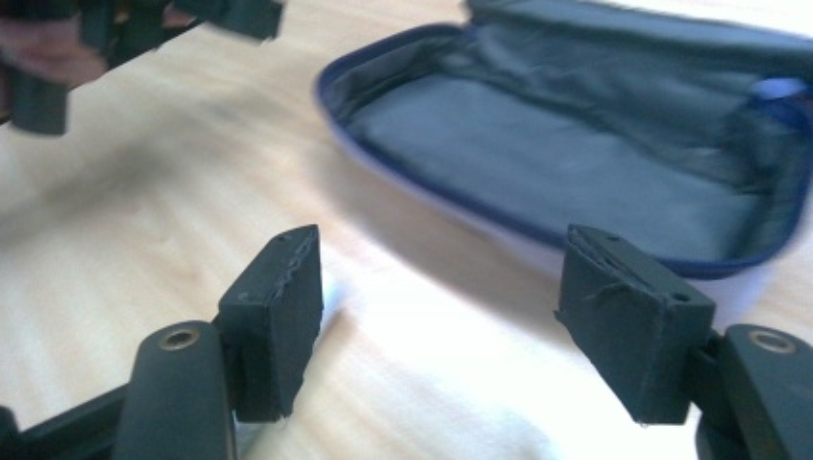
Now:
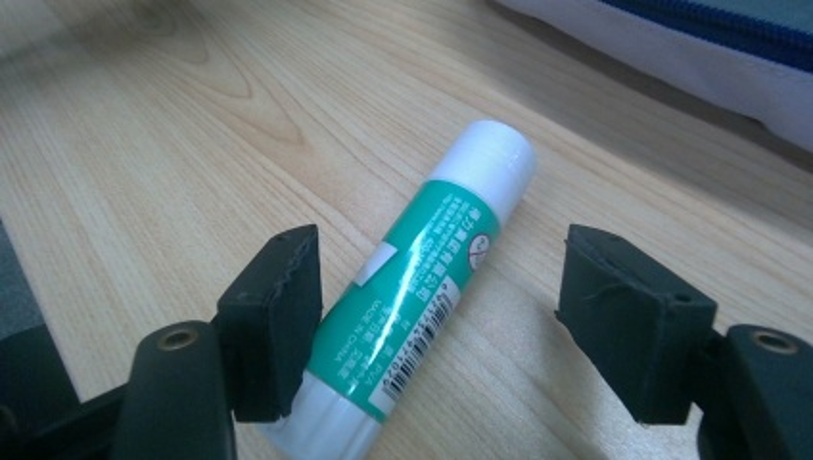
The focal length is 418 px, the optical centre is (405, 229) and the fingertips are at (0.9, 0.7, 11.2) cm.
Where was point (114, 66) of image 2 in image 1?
[70, 222]
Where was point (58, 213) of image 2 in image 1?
[7, 352]
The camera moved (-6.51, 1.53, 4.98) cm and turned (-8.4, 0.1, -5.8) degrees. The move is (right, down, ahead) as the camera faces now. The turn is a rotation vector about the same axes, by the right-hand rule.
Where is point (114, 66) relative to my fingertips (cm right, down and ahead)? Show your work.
In image 1: (70, 222)
Lens distortion: small
Without the rotation = (70, 222) rotated by (8.4, -0.1, 5.8) degrees = (68, 125)
Parallax in y = 125 - 66 = 59 px
Pixels from centre = 125 - 229 = -104 px
Depth = (focal length * move down - pixels from centre * move ahead) / parallax = (418 * 1.53 - (-104) * 4.98) / 59 = (639.54 - (-517.92)) / 59 = 1157.46 / 59 = 19.6 cm
Right of the camera: about -13.8 cm
Down from the camera: about -7.8 cm
From the fingertips = (right, down, depth) - fingertips = (-13.8, -7.8, 19.6) - (0.9, 0.7, 11.2) = (-14.7, -8.5, 8.4) cm
Between the fingers? no
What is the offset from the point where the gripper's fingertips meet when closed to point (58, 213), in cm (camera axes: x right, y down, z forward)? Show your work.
In image 1: (7, 352)
Lens distortion: small
Without the rotation = (7, 352) rotated by (8.4, -0.1, 5.8) degrees = (8, 249)
Parallax in x = 8 - 58 = -50 px
Pixels from centre = 8 - 405 = -397 px
Depth = (focal length * move right - pixels from centre * move ahead) / parallax = (418 * (-6.51) - (-397) * 4.98) / (-50) = (-2721.18 - (-1977.06)) / (-50) = -744.12 / (-50) = 14.9 cm
Right of the camera = (x - centre x) * depth / focal length = (58 - 405) * 14.9 / 418 = -12.4 cm
Down from the camera = (y - centre y) * depth / focal length = (213 - 229) * 14.9 / 418 = -0.6 cm
From the fingertips = (right, down, depth) - fingertips = (-12.4, -0.6, 14.9) - (0.9, 0.7, 11.2) = (-13.3, -1.3, 3.7) cm
Between the fingers? no
